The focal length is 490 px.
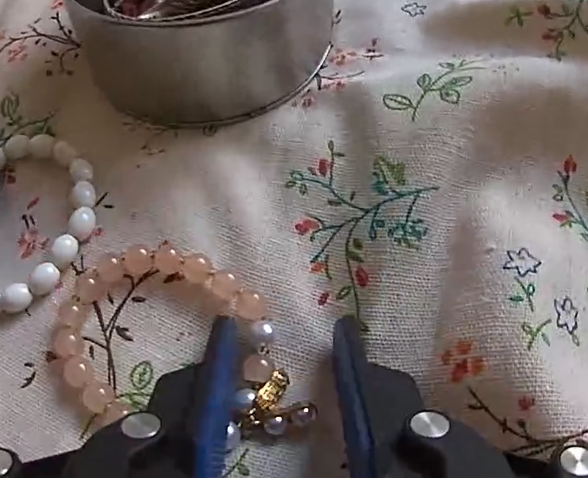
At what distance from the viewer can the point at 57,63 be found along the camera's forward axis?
168 mm

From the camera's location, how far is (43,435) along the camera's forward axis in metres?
0.10

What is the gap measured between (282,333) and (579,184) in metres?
0.10

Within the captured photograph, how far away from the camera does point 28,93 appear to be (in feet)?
0.52

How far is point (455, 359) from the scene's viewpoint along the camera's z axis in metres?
0.10

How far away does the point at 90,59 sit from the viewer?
15.2 cm

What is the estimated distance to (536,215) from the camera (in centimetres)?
12.4

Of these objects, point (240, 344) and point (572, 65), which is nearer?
point (240, 344)

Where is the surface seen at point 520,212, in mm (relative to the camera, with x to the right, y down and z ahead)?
(62, -7, 125)

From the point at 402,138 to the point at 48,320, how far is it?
0.11m

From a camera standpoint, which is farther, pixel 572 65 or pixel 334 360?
pixel 572 65

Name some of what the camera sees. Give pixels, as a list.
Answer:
- pink bracelet [125,280]

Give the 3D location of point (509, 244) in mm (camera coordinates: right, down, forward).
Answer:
(57, 2, 120)

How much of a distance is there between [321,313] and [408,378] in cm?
3.1

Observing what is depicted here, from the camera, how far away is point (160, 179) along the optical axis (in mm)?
144

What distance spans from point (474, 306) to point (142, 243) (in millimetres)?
89

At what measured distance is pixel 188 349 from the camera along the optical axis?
0.372 ft

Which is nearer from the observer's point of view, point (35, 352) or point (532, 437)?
point (532, 437)
